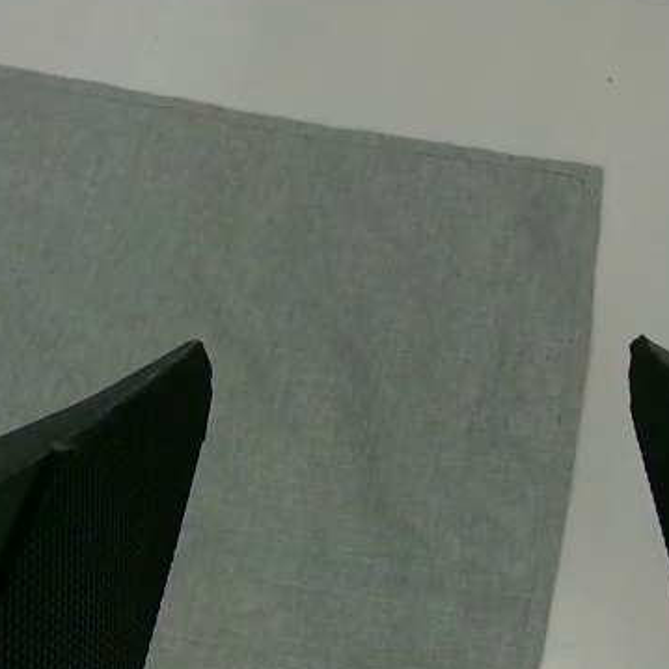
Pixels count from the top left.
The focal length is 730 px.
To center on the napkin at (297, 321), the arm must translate left.
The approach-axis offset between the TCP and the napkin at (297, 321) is 16.0 cm.
